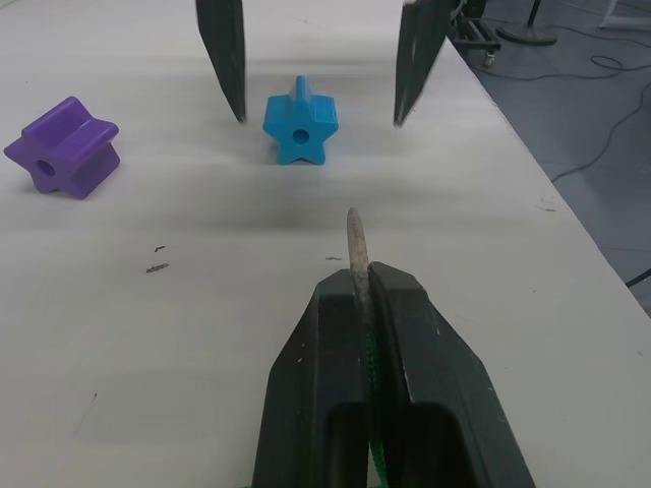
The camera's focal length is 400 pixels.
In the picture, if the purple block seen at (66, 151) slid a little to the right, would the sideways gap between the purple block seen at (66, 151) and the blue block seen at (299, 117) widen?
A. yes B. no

B

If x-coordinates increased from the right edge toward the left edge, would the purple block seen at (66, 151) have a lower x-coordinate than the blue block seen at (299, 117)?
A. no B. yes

A

